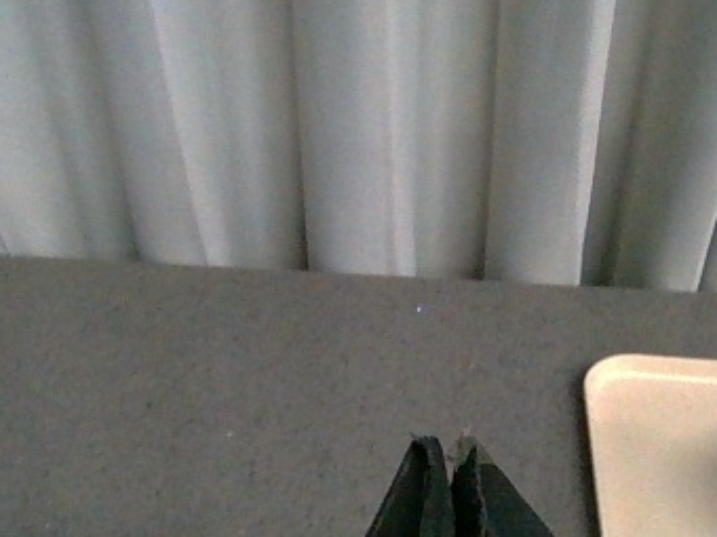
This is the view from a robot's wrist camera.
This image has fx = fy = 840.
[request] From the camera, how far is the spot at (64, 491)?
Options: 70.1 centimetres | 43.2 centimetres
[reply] 43.2 centimetres
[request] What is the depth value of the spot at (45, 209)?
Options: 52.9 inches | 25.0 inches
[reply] 25.0 inches
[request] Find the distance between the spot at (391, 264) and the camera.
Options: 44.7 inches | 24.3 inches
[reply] 24.3 inches
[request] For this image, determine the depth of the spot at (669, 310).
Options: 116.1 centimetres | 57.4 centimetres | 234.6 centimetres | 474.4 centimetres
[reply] 57.4 centimetres
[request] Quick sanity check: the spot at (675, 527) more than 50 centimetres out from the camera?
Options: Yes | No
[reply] No
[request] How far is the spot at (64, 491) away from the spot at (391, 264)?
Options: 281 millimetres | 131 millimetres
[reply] 281 millimetres
